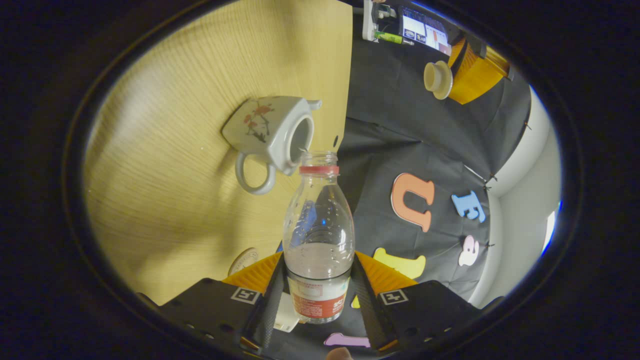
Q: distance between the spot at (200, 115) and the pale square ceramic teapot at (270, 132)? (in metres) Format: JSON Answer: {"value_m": 0.076}
